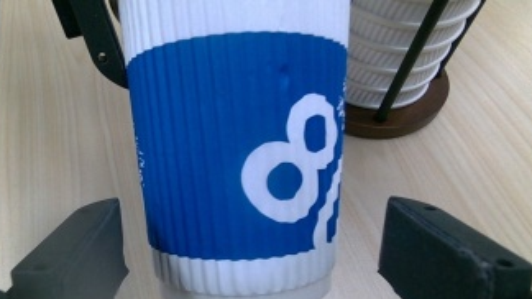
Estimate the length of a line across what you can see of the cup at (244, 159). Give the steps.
True size ≈ 5.4 cm
Edges: (138, 159), (340, 159)
Size in the image = 340 − 138 = 202 px
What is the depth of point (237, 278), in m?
0.090
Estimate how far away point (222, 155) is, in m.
0.084
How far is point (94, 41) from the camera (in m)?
0.101
